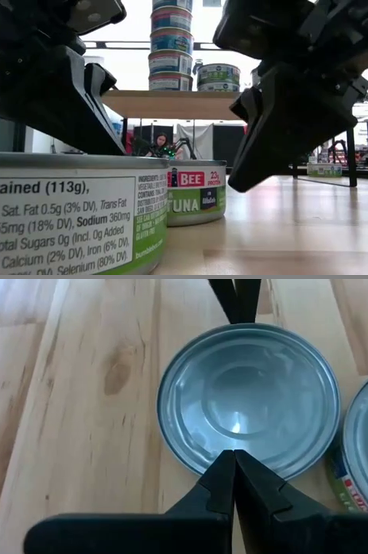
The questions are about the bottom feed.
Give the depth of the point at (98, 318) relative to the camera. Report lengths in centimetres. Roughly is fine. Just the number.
21
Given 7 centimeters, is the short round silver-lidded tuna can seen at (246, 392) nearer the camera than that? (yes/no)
No.
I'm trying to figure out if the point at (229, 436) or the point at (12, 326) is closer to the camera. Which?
point at (229, 436)
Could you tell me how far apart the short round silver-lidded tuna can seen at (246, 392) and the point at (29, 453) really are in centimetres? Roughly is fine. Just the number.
14
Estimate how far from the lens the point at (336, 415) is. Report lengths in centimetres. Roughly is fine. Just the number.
11
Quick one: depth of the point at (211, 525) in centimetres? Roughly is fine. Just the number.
3
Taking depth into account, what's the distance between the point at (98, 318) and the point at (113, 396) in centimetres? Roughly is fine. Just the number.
7
